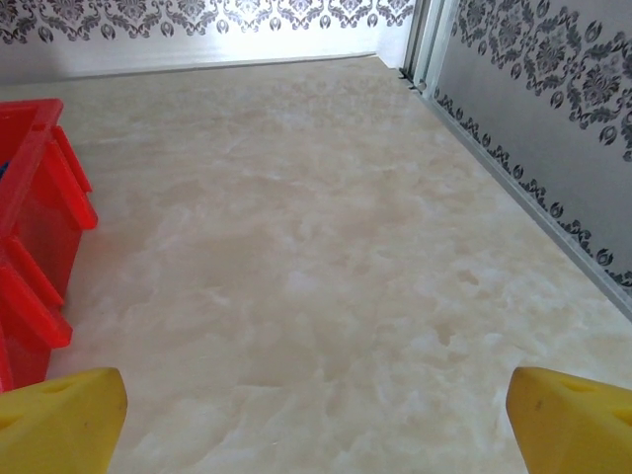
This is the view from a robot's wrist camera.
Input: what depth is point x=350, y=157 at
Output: The range from the camera to point x=350, y=157 is 33.9cm.
